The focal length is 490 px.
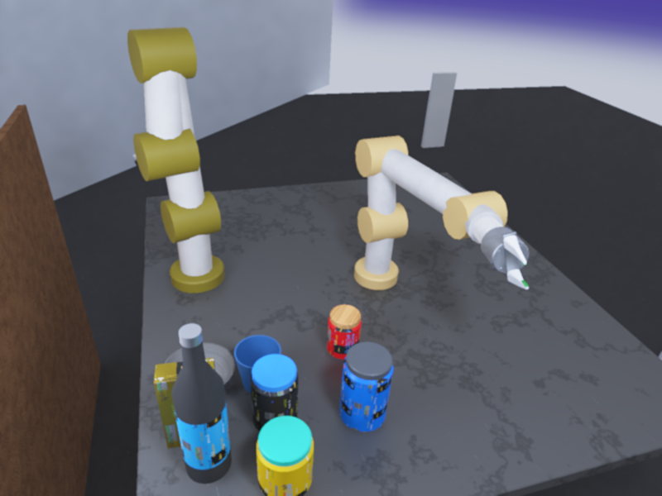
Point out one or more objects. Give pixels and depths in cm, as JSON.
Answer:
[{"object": "bottle", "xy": [201, 412], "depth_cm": 71.0}, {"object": "jar", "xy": [273, 389], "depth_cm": 81.8}]

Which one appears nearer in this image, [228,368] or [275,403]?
[275,403]

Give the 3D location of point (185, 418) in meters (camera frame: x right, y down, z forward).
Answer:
(-0.212, 0.249, 0.718)

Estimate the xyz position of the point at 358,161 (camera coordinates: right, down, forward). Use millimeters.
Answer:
(66, -206, 1171)

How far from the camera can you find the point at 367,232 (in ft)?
3.91

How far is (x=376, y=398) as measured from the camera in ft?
2.80

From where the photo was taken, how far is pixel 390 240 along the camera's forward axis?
3.988 ft

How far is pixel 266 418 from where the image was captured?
33.68 inches

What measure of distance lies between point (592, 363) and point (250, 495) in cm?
77.4

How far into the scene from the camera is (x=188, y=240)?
3.800ft

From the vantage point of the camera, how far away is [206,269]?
48.14 inches

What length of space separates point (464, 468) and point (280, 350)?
38.8cm

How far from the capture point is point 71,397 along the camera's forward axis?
148.7 centimetres

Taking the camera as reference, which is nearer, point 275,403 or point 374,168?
point 275,403

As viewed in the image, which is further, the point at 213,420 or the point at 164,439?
the point at 164,439

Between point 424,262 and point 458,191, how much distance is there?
398 mm

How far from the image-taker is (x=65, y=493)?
132.5 cm

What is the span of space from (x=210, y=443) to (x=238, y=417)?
0.16 metres
